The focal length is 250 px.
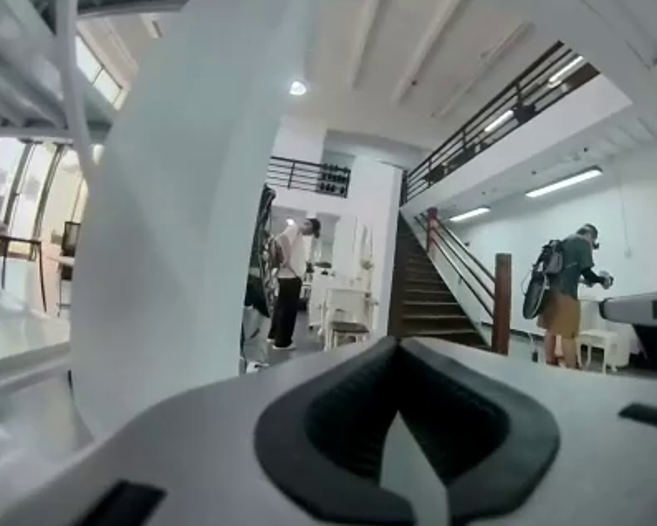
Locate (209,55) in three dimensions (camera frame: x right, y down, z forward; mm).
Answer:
(-212, -314, 315)

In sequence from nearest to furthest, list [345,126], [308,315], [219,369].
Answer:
1. [219,369]
2. [308,315]
3. [345,126]

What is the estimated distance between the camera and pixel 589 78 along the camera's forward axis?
119.8 centimetres

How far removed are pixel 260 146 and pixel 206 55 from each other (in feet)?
0.622

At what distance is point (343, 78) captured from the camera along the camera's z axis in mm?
5406

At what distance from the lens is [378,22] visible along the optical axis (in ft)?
11.516

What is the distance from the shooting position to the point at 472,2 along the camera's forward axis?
242.9cm

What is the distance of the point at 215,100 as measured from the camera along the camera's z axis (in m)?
0.321

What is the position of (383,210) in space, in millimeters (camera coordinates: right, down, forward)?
(546, -530, 2463)

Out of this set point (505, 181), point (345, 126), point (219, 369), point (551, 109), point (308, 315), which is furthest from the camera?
point (345, 126)

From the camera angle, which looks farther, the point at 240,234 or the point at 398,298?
the point at 398,298

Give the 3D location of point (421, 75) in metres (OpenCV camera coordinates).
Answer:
(2.024, -4.520, 4.641)

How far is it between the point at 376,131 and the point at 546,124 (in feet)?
16.476

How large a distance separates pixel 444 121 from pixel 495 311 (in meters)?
6.375

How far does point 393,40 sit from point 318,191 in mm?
3922

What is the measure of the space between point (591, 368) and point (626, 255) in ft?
4.695

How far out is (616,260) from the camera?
177.1 centimetres

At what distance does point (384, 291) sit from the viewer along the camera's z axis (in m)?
2.323

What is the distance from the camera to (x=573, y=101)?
1306 mm

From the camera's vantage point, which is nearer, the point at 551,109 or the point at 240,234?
the point at 240,234

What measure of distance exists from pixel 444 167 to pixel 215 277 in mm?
4925

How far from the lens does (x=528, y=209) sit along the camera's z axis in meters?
3.206

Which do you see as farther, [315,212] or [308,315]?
[315,212]
